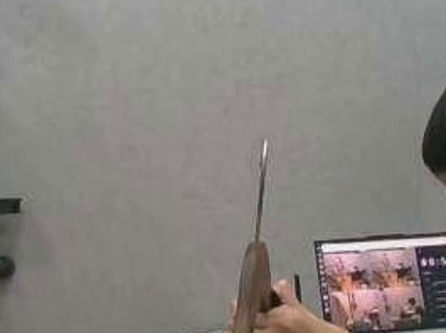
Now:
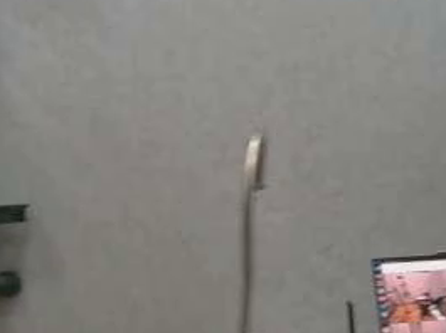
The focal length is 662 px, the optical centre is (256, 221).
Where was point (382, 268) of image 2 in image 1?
[323, 248]
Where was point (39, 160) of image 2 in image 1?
[31, 160]
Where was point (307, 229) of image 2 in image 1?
[260, 219]
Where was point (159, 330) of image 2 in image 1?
[135, 305]
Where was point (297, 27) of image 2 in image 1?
[252, 51]
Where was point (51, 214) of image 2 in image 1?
[41, 207]
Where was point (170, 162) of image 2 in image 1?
[145, 162]
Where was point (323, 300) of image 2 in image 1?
[274, 278]
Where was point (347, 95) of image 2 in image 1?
[293, 107]
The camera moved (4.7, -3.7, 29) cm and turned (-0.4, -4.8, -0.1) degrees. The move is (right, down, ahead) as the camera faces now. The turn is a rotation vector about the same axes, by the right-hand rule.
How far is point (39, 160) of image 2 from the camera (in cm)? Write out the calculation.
Same point in image 1: (31, 160)
Lens distortion: small
Corrected for the turn = (31, 160) rotated by (0.4, 4.8, 0.1) degrees = (91, 157)
Parallax in x = 91 − 39 = 52 px
Pixels from centre = 91 − 256 = -165 px
Depth = (focal length × move right − pixels from centre × move ahead) ÷ parallax = (662 × 4.7 − (-165) × 29) ÷ 52 = (3111.4 − (-4785)) ÷ 52 = 7896.4 ÷ 52 = 151.9 cm
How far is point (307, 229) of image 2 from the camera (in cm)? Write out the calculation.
Same point in image 1: (260, 219)
Lens distortion: small
Corrected for the turn = (260, 219) rotated by (0.4, 4.8, 0.1) degrees = (316, 214)
Parallax in y = 214 − 229 = -15 px
Pixels from centre = 214 − 221 = -7 px
Depth = (focal length × move down − pixels from centre × move ahead) ÷ parallax = (662 × (-3.7) − (-7) × 29) ÷ (-15) = (-2449.4 − (-203)) ÷ (-15) = -2246.4 ÷ (-15) = 149.8 cm
